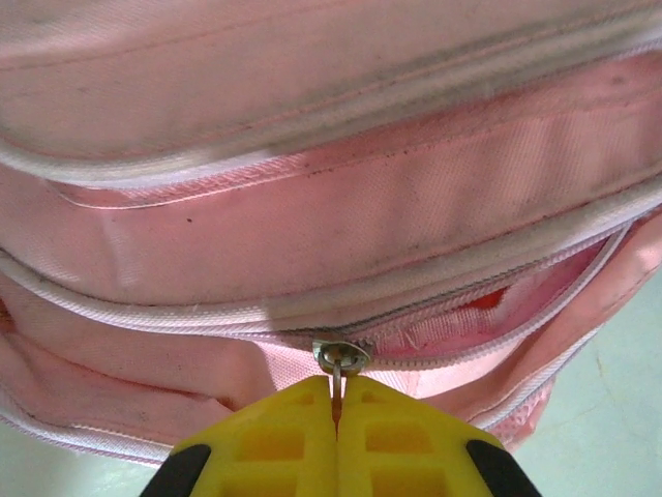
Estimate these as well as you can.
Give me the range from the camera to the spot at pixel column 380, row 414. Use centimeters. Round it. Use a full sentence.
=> In camera coordinates, the spot at pixel column 380, row 414 has a depth of 7 centimeters.
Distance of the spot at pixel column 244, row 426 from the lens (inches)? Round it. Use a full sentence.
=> The range from the camera to the spot at pixel column 244, row 426 is 3 inches.
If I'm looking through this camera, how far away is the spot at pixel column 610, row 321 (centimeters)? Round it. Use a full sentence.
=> The spot at pixel column 610, row 321 sits 28 centimeters from the camera.
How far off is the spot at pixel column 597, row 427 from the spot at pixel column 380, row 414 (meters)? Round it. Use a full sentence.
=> distance from the spot at pixel column 380, row 414 to the spot at pixel column 597, row 427 is roughly 0.28 meters
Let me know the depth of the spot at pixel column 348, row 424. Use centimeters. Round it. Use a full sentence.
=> The distance from the camera to the spot at pixel column 348, row 424 is 7 centimeters.
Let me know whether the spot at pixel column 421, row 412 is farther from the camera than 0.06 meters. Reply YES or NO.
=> YES.
